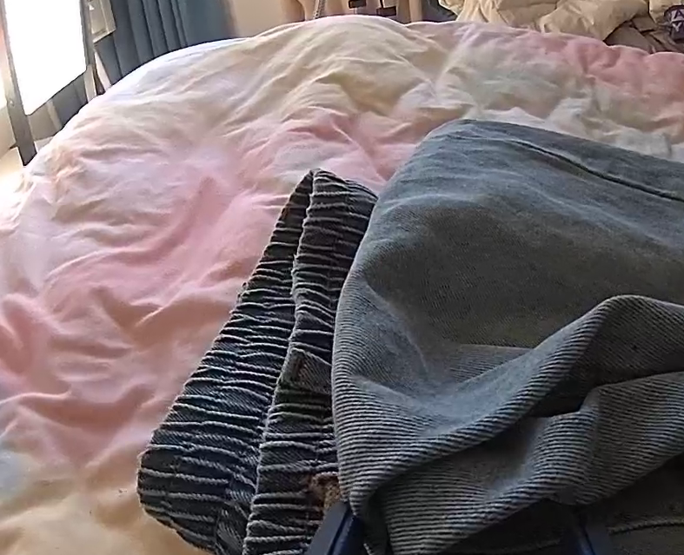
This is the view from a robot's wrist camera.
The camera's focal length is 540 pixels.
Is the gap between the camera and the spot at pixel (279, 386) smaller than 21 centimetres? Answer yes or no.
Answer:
yes
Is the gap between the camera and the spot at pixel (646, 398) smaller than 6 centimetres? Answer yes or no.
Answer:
no
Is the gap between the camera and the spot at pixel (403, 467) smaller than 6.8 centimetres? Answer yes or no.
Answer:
no
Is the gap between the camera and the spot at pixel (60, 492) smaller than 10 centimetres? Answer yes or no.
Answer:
no
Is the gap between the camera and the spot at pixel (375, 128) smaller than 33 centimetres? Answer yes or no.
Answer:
no
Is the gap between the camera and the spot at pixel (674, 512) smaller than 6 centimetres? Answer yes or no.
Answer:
no
